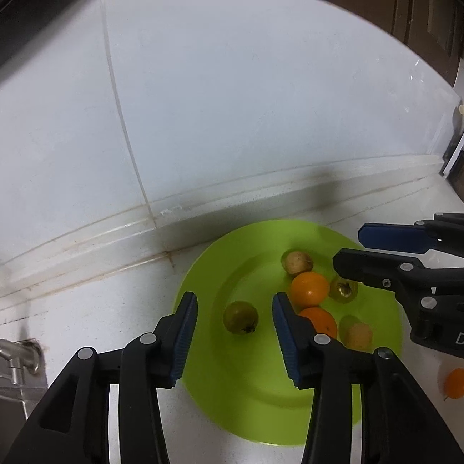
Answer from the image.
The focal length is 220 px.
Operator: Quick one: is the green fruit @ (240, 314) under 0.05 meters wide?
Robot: Yes
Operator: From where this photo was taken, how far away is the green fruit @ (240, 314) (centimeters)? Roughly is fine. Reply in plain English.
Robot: The z-distance from the camera to the green fruit @ (240, 314) is 17 centimeters.
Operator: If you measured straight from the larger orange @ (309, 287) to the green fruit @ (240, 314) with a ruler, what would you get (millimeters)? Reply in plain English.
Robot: The segment joining the larger orange @ (309, 287) and the green fruit @ (240, 314) has a length of 64 millimeters.
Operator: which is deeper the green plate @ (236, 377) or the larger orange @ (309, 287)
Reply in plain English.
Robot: Looking at the green plate @ (236, 377) and the larger orange @ (309, 287), the one further back is the larger orange.
